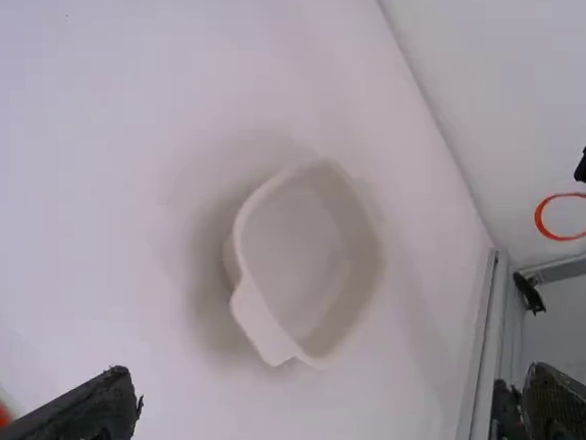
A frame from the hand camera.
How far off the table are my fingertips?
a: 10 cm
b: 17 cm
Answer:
b
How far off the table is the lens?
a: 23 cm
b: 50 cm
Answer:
a
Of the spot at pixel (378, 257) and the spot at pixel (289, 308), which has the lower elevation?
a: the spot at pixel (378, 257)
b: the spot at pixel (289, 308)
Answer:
b
